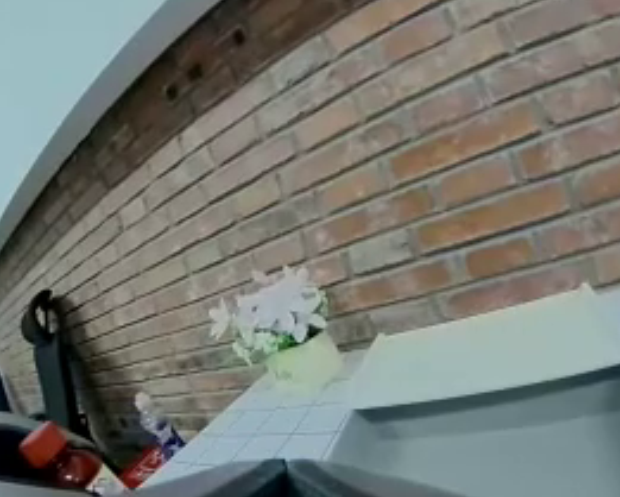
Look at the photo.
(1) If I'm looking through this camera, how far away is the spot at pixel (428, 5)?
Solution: 48.7cm
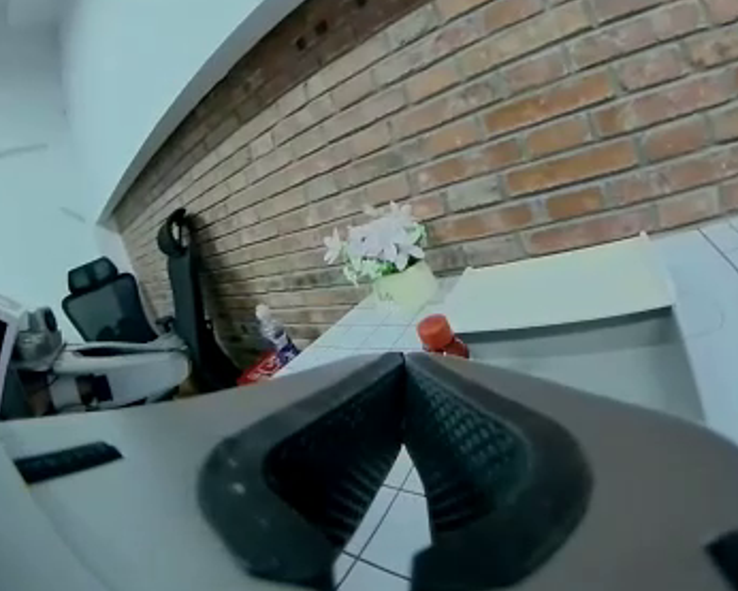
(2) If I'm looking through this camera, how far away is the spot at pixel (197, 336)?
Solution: 114.2cm
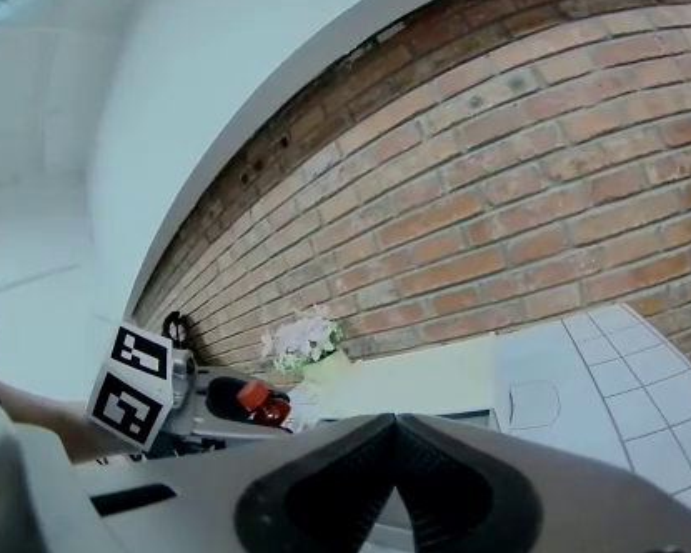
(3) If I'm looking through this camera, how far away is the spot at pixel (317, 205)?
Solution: 63.4cm
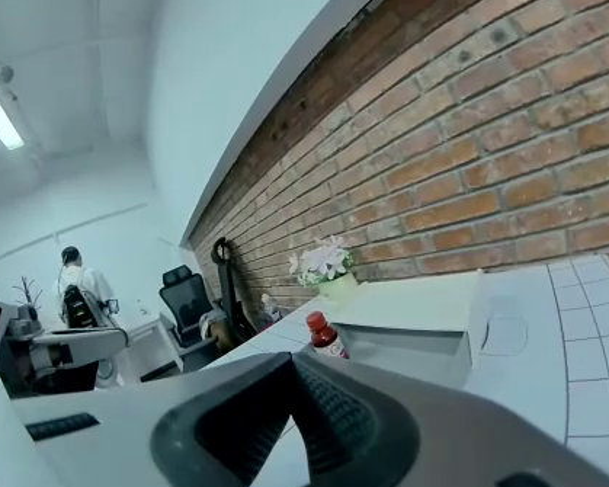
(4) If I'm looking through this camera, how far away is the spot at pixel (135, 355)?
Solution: 202.0cm
